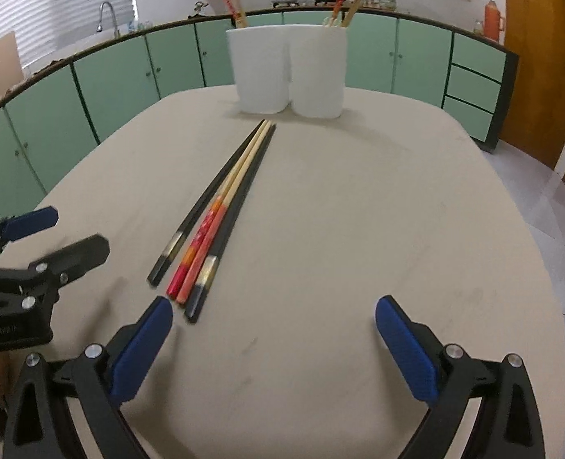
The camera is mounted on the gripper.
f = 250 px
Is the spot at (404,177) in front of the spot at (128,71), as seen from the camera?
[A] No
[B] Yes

[B] Yes

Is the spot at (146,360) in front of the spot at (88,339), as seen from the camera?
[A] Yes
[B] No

[A] Yes

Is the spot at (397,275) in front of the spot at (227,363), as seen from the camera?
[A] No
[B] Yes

[A] No

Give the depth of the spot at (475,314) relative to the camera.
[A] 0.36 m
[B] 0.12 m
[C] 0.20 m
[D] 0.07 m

[B] 0.12 m

